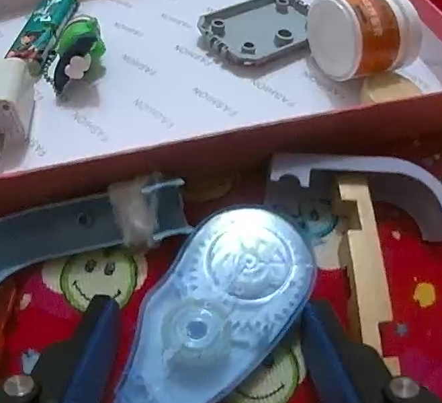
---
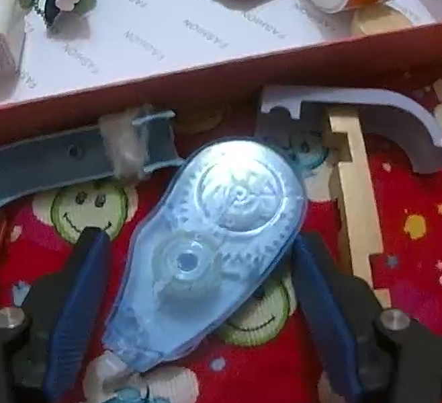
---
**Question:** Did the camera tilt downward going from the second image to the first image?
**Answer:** no

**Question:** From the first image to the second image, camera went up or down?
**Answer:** down

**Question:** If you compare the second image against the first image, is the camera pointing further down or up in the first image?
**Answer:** up

